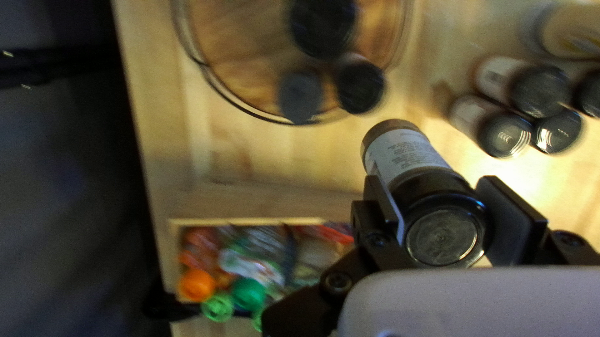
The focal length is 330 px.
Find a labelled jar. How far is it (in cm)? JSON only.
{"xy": [526, 84], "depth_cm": 28.9}
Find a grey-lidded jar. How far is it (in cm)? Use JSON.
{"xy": [442, 235], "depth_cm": 14.3}
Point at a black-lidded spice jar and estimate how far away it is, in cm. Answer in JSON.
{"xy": [359, 76], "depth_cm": 27.2}
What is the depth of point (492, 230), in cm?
14.2
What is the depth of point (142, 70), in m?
0.42
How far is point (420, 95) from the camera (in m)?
0.40
